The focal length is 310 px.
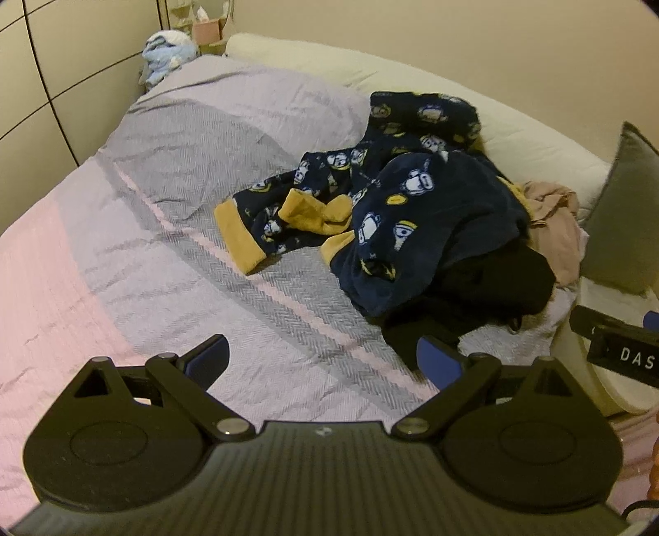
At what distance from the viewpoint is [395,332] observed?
1.416 feet

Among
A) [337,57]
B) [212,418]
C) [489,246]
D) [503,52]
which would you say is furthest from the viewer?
[337,57]

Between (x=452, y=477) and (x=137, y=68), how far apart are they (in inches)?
85.37

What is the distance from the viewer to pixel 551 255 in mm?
535

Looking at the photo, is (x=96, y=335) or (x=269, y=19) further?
(x=269, y=19)

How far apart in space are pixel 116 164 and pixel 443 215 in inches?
38.41

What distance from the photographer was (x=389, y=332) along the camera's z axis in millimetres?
433

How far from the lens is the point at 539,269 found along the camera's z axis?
1.434 feet

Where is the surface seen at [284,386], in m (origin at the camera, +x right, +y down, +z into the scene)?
(-0.064, 0.187, 0.453)

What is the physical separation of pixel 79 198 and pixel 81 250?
10.55 inches

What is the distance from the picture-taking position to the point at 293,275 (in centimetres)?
59.1

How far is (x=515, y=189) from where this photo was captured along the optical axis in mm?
482

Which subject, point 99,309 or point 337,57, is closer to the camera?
point 99,309

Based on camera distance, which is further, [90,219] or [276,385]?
[90,219]

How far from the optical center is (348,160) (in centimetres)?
67.7

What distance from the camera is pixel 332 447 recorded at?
5.5 cm

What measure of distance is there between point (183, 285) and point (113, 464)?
58.0 cm

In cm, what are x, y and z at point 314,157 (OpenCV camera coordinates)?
(-2.5, -24.3, 65.5)

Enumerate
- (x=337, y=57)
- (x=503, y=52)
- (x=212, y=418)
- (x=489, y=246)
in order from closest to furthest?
(x=212, y=418)
(x=489, y=246)
(x=503, y=52)
(x=337, y=57)

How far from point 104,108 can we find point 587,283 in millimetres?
2393

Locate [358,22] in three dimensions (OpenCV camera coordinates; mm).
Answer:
(110, -805, 775)

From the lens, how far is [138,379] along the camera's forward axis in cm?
8.0

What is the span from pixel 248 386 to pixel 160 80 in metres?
1.465
